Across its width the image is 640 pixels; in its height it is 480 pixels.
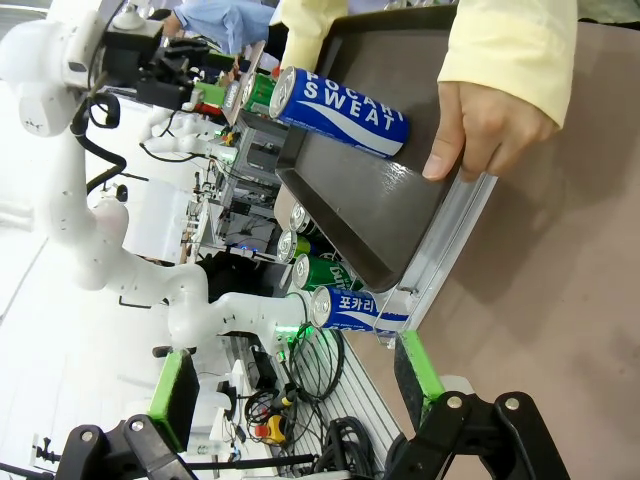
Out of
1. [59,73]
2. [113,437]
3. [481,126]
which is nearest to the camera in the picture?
[113,437]

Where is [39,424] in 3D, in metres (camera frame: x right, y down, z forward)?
(-2.025, 1.277, 1.813)

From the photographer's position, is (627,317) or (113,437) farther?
(627,317)

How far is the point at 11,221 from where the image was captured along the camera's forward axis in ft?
10.558

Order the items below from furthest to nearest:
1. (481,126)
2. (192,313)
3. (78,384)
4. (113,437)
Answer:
(78,384) → (192,313) → (481,126) → (113,437)

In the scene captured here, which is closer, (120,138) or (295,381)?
(295,381)

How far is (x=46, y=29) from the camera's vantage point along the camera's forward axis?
291 mm

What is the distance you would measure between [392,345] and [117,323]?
3.479 meters

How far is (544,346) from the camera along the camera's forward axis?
31.7 centimetres

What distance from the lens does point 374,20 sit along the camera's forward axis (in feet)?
1.387

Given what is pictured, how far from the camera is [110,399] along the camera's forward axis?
8.007ft

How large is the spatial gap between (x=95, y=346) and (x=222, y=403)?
2441 millimetres

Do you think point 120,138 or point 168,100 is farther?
point 120,138

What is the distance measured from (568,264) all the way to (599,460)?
0.203 meters

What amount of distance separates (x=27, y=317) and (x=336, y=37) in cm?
349.8

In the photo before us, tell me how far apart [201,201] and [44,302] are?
6.486 ft

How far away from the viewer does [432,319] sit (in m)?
0.467

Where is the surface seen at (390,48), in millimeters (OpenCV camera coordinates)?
(89, -254, 411)

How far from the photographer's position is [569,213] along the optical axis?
0.319m

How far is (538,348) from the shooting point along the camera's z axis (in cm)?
32.3

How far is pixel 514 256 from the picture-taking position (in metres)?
0.374

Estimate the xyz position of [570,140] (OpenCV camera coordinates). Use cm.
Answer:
(27.7, -11.8, 32.4)

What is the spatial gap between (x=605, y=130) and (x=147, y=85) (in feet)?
1.672
